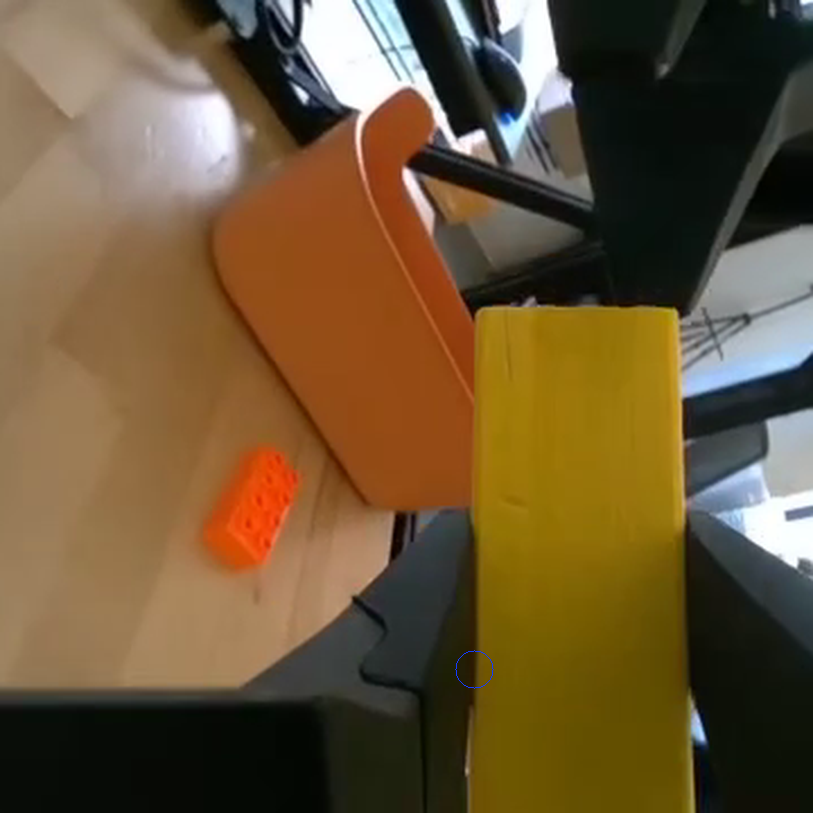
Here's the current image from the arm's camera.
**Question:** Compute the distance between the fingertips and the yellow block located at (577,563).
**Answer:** approximately 0.013 m

